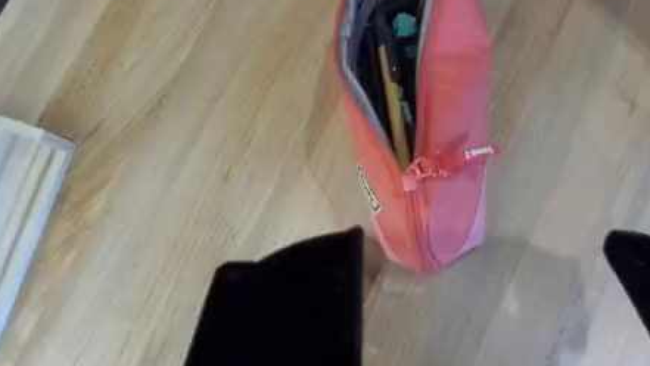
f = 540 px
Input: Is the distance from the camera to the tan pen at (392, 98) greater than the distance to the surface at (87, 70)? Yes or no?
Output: no
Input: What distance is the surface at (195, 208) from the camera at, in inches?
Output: 17.4 in
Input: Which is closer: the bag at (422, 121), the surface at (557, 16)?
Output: the bag at (422, 121)
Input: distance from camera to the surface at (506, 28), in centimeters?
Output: 43.2 cm
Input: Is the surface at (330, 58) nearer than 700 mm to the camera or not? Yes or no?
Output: yes
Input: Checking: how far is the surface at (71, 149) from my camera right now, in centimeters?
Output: 46.6 cm
